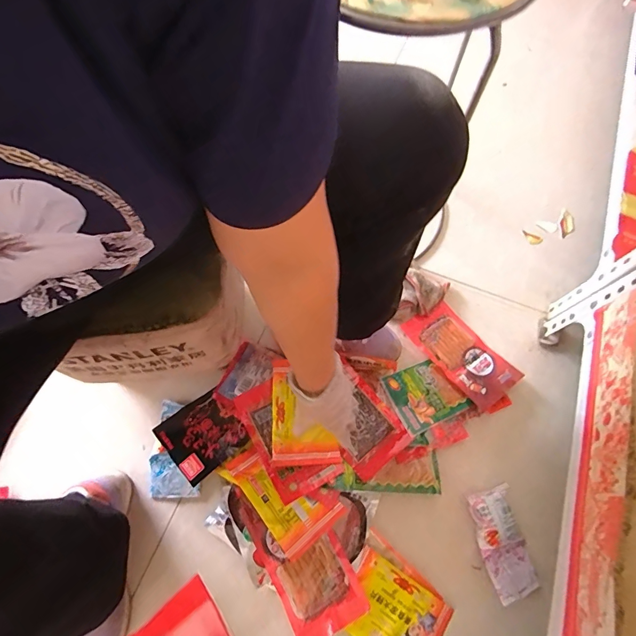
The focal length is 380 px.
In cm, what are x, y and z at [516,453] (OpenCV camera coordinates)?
(32.9, 22.5, 63.5)

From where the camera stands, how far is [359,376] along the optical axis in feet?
2.094

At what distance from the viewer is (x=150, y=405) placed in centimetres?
63.4

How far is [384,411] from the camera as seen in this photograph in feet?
2.023

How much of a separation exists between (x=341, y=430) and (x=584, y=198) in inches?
30.33

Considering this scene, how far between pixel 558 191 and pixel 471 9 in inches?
24.26

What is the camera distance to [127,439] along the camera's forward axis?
1.950 feet

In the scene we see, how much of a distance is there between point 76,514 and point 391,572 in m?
0.415

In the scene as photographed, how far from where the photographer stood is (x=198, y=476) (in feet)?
1.878

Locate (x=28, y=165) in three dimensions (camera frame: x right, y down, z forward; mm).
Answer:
(-103, -54, 136)

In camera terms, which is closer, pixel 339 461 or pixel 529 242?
pixel 339 461

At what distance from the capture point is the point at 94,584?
391 mm

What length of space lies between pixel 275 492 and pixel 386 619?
0.225 m

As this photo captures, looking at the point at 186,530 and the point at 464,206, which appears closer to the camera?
the point at 186,530

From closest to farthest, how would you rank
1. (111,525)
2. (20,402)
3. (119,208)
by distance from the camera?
(119,208), (20,402), (111,525)

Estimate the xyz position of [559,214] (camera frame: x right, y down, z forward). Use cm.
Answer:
(51.2, -21.9, 81.2)

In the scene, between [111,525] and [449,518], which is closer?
[111,525]

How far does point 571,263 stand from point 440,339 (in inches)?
13.58

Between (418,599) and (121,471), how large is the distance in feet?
1.535

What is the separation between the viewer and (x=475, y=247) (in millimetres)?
785

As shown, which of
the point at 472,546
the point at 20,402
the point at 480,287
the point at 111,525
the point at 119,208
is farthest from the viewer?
the point at 480,287

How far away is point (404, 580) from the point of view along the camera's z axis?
54.2 cm

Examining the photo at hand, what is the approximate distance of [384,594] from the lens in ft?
1.749
